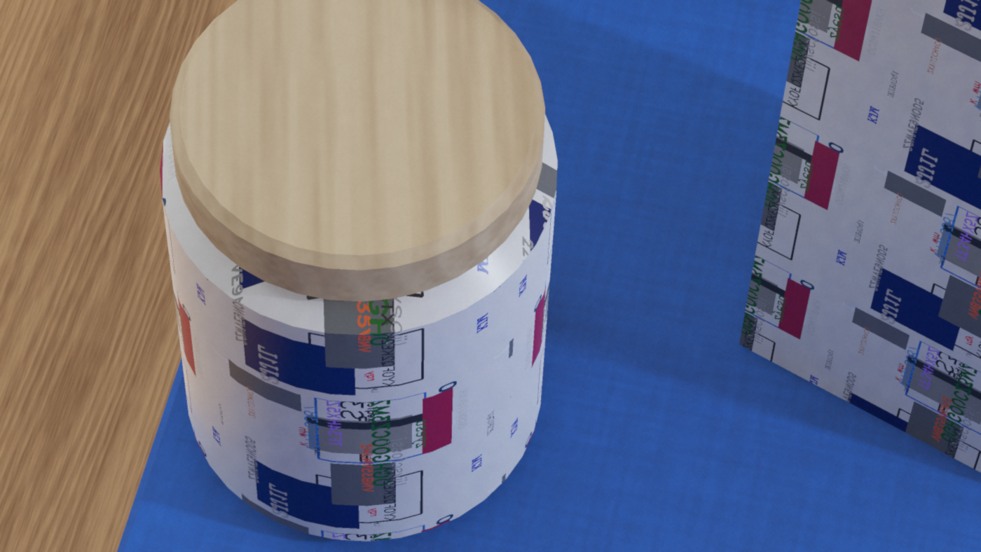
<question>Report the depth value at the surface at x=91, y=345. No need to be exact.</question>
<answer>Depth: 152 cm.</answer>
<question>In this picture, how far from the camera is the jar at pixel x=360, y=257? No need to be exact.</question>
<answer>The depth is 56 cm.</answer>
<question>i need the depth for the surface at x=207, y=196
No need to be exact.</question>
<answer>The depth is 56 cm.</answer>
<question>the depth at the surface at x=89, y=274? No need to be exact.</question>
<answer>The depth is 155 cm.</answer>
